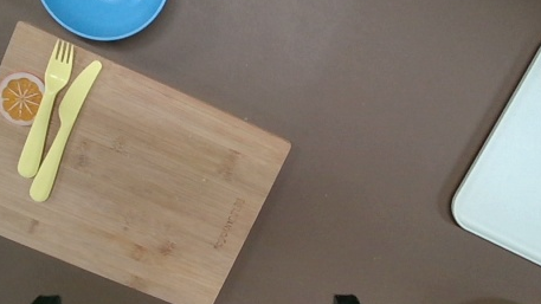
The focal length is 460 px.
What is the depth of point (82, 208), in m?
0.532
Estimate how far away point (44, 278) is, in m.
0.554
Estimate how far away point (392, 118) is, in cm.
54.5
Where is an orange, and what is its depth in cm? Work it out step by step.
Location: (19, 91)
Opposite edges: (11, 121), (27, 72)
Apparent span = sqrt((27 - 11)^2 + (121 - 72)^2) = 52 px
Physical span ≈ 5.7 cm
Depth = focal length * physical span / apparent span = 460 * 5.7 / 52 = 50.4 cm
